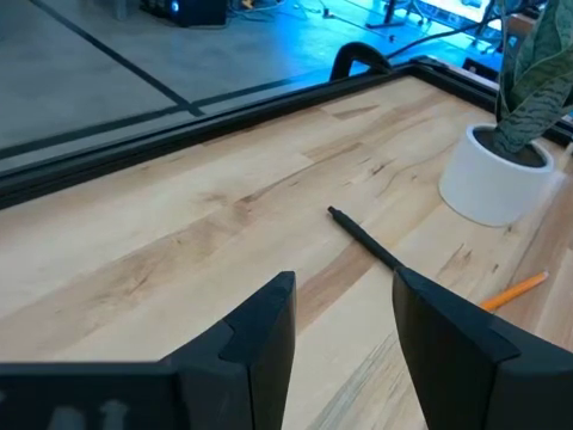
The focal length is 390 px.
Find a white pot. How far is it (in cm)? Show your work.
Pixel: (490, 186)
Opposite edges: (451, 155), (538, 199)
Apparent span = √((538 - 451)² + (199 - 155)²) = 97 px
Actual span ≈ 9.7 cm
Depth = focal length × actual span / apparent span = 390 × 9.7 / 97 = 39.0 cm
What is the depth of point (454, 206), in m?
0.429
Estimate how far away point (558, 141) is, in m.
0.651
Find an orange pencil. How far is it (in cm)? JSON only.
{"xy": [513, 292], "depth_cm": 34.0}
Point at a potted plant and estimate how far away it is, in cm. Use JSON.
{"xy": [567, 69], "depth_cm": 32.6}
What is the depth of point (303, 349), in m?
0.262
